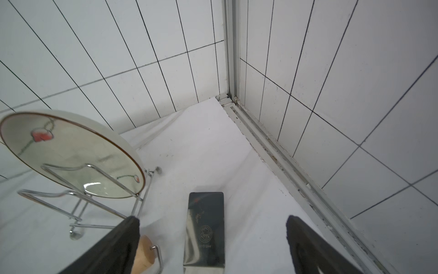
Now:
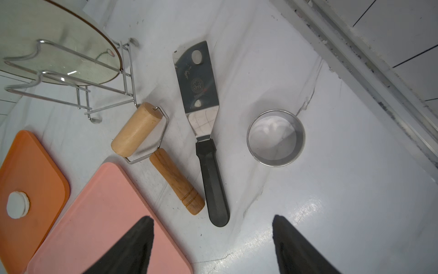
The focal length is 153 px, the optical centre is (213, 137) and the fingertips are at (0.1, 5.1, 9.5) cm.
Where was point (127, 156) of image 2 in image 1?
out of view
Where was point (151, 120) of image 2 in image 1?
[142, 265]
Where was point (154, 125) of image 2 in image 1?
[142, 270]
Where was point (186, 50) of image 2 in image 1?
[204, 196]
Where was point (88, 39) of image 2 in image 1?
[123, 165]
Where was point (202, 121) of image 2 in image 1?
out of view
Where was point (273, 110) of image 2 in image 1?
out of view
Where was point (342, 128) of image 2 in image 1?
out of view
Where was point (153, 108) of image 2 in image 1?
[150, 247]
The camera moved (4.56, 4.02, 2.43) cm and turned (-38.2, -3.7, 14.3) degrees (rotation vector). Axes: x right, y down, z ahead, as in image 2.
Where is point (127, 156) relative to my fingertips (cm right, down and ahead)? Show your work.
In image 1: out of view, so can't triangulate
Depth by eye ≈ 27.1 cm
Right of the camera ≈ -15.3 cm
Down from the camera ≈ 3.1 cm
Offset = (right, down, depth) - fingertips = (-15.3, 3.1, 27.1) - (0.1, 5.1, 9.5) = (-15.4, -2.0, 17.6) cm
Between the fingers? no
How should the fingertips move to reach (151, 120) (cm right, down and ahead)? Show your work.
In image 1: (142, 265)
Lens distortion: small, but non-square pixels can throw off triangulation
Depth by eye ≈ 25.4 cm
Right of the camera ≈ -10.2 cm
Down from the camera ≈ -2.6 cm
Offset = (right, down, depth) - fingertips = (-10.2, -2.6, 25.4) - (0.1, 5.1, 9.5) = (-10.3, -7.7, 15.9) cm
Between the fingers? no
